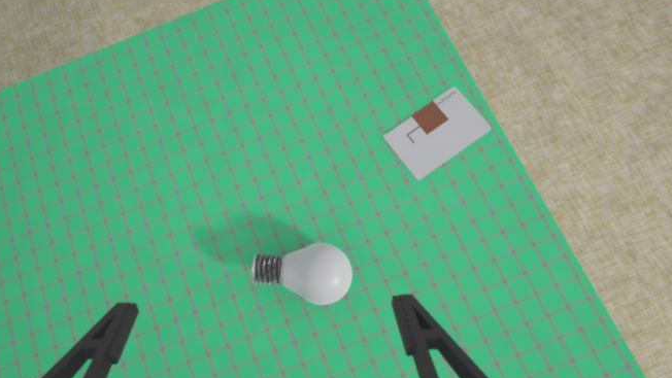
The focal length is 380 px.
Q: From the jaws, how far left or right is the bulb?
A: Centering the tool tip on the bulb calls for a sideways translation of 22 millimetres to the right.
Q: How far does the card sit from the gripper fingertips?
A: Straight-line range from the fingertips to the card: 290 millimetres.
Q: After a 500 millimetres push forward along its pointing axis, is the end effector still shy of point (x=195, y=171)? Yes or no?
A: No
Q: Is the bulb beyond where the jaws end up after a 80 millimetres advance along their pointing direction? Yes or no?
A: Yes
Q: Should the end effector go left or right so it's aligned with point (x=347, y=167)?
A: To center on point (x=347, y=167), the arm must translate right.
